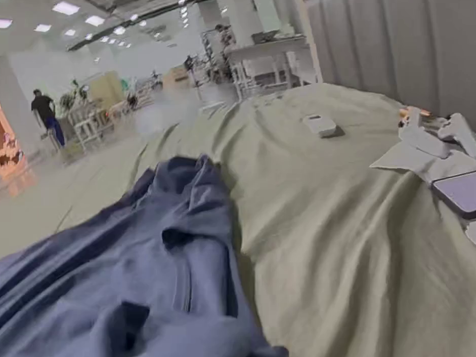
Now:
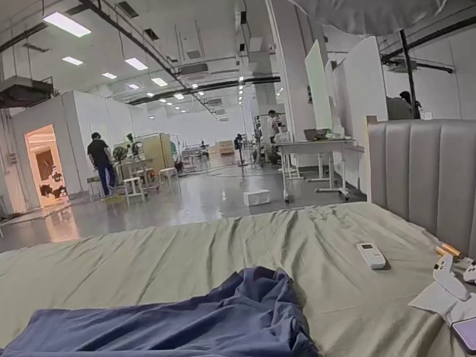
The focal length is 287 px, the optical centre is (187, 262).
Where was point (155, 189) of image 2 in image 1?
[110, 127]
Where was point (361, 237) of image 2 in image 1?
[308, 112]
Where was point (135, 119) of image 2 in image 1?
[79, 65]
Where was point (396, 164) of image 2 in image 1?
[339, 34]
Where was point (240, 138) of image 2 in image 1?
[190, 59]
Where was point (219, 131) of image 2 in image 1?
[169, 58]
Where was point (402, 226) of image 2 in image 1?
[358, 96]
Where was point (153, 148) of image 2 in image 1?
[101, 87]
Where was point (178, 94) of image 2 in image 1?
[118, 29]
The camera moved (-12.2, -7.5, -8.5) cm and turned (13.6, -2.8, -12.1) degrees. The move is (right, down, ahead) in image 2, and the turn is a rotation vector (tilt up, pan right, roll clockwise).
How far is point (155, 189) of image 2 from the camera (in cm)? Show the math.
Same point in image 1: (110, 127)
Lens distortion: too large to triangulate
Estimated depth ≈ 590.9 cm
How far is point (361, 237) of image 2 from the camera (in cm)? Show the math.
Same point in image 1: (308, 112)
Lens distortion: too large to triangulate
Estimated depth ≈ 75.7 cm
